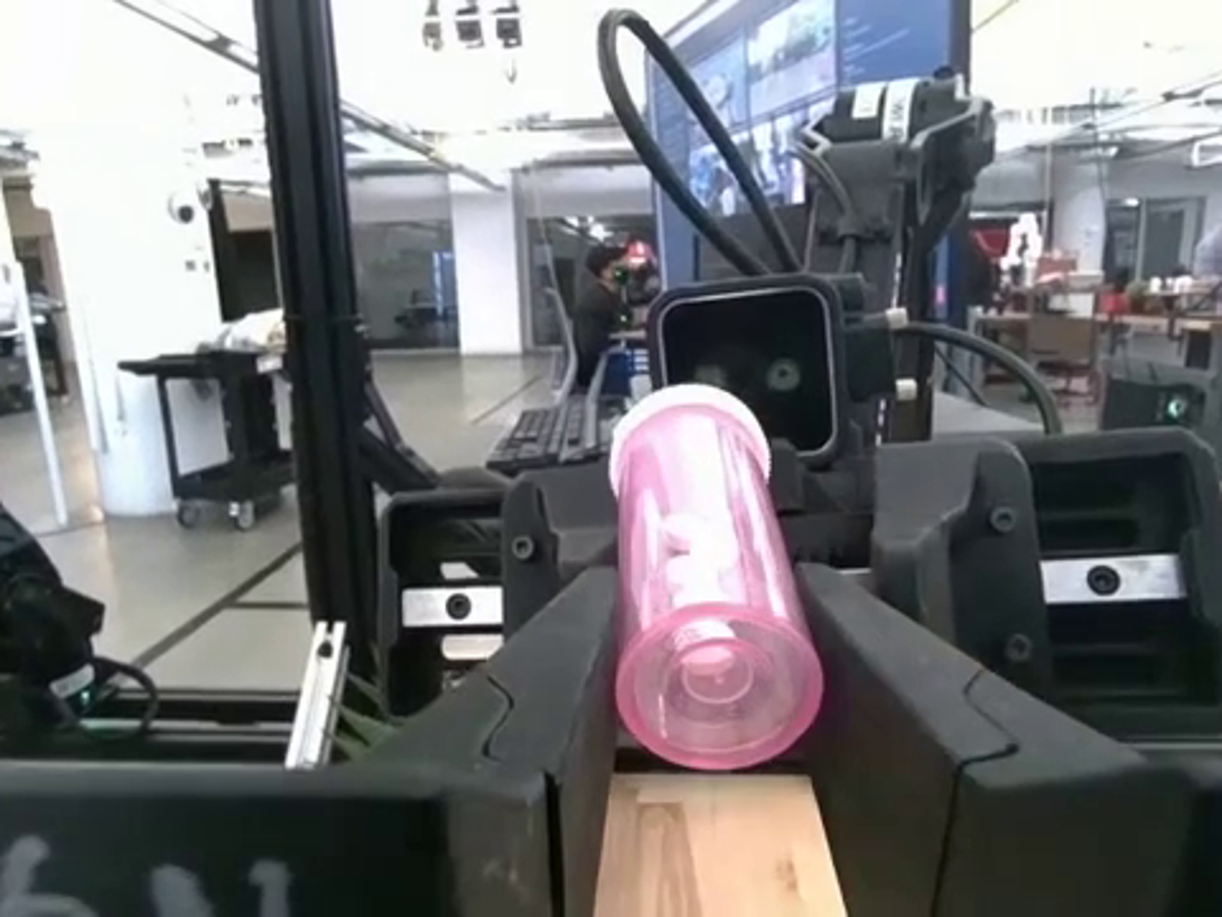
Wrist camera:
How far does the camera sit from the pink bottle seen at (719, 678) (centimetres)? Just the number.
8.9
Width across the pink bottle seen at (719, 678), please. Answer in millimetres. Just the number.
20
